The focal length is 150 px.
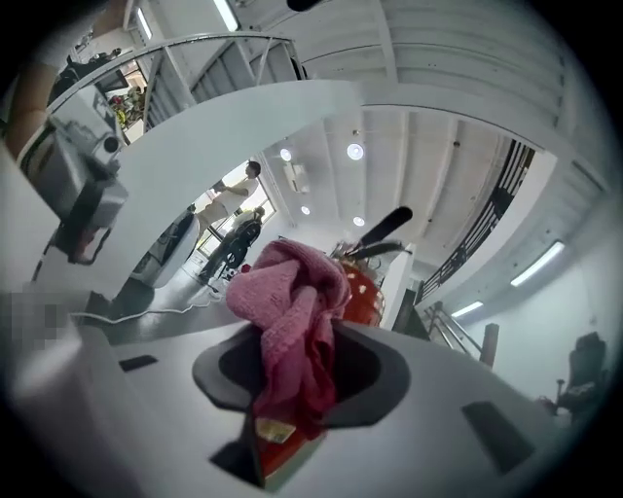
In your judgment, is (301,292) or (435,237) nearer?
(301,292)

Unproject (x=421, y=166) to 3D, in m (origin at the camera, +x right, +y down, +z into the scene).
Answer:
(3.052, -2.189, 3.113)

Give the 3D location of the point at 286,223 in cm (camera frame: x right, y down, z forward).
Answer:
(-122.9, -130.3, 780.1)

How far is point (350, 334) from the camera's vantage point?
7.5cm

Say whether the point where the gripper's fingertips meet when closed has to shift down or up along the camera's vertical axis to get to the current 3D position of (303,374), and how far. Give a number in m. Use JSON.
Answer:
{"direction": "down", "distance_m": 0.028}

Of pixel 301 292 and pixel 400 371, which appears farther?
pixel 301 292

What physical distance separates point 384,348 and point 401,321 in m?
1.92

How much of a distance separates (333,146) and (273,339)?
5.27m

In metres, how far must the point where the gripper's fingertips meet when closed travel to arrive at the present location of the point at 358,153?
4.80

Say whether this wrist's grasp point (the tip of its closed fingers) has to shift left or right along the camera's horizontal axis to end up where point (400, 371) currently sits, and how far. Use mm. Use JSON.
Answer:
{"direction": "right", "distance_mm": 43}

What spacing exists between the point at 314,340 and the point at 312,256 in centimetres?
5.5

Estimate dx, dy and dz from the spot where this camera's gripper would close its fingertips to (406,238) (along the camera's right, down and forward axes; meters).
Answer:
(3.854, -0.392, 5.104)

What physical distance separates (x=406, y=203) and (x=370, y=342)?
18.249ft

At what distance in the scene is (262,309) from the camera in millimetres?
81

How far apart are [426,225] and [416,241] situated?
89.0 centimetres

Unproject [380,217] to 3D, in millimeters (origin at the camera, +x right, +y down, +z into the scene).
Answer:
(2789, -1184, 5410)

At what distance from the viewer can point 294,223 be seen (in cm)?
782.1

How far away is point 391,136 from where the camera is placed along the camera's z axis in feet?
9.61

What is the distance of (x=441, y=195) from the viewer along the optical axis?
3.24m

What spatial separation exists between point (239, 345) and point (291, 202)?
7.70 m

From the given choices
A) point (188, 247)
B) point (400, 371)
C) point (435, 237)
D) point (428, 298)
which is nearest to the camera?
point (400, 371)

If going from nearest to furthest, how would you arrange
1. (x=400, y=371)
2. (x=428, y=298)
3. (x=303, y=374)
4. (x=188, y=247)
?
1. (x=400, y=371)
2. (x=303, y=374)
3. (x=188, y=247)
4. (x=428, y=298)

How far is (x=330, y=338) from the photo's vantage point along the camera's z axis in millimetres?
81

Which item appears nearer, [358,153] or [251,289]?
[251,289]

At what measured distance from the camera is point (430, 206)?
371.5 cm

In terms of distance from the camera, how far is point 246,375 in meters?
0.07

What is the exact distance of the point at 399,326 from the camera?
1.42 metres
